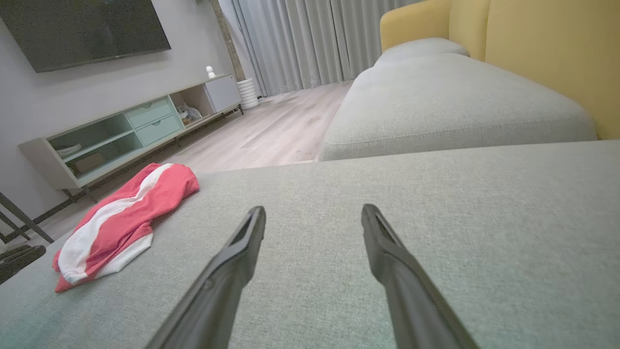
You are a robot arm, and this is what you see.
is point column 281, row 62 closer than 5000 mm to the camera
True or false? True
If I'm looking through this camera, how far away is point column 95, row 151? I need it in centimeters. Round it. About 175 cm
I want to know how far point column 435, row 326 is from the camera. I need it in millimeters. About 56 mm
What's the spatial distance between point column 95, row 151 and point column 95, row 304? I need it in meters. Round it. About 2.11 m
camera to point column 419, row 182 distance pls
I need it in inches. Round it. About 10 in
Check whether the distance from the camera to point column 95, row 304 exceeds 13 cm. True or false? True
